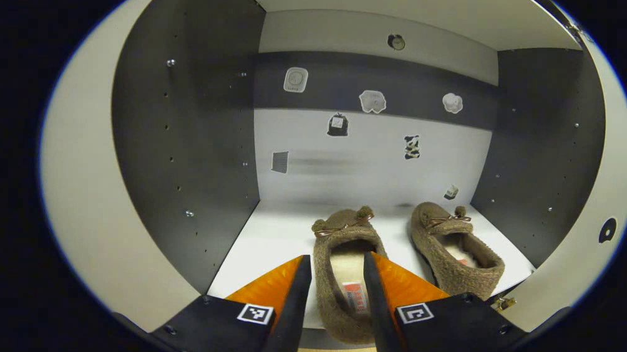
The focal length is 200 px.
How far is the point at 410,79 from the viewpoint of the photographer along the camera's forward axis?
0.941 ft

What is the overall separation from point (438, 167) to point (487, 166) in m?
0.135

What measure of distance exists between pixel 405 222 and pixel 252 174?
30.8cm

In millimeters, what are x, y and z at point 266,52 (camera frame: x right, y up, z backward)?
(-94, 249, -289)

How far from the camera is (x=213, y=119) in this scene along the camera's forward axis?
0.694 ft

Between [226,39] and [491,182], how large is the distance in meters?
0.565

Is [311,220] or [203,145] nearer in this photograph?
[203,145]

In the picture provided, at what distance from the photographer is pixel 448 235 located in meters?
0.208

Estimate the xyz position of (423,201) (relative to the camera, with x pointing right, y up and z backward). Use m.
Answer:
(0.239, -0.067, -0.387)

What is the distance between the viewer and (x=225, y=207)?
26.2 centimetres

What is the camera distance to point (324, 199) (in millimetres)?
409

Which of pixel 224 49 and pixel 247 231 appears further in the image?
pixel 247 231

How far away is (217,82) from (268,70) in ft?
0.452

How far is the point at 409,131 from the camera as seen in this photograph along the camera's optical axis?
33.0cm

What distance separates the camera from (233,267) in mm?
235

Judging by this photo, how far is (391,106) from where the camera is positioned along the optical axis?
0.314 m

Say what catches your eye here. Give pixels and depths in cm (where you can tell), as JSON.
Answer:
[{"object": "black-and-white square code marker", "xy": [254, 313]}, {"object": "red-and-white insole label", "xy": [355, 296]}, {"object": "stickers", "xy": [295, 80], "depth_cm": 30.9}, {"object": "shoe cabinet", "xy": [188, 144], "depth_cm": 17.1}]

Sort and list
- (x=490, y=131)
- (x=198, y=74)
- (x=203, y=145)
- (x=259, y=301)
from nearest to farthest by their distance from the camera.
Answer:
(x=259, y=301) < (x=198, y=74) < (x=203, y=145) < (x=490, y=131)
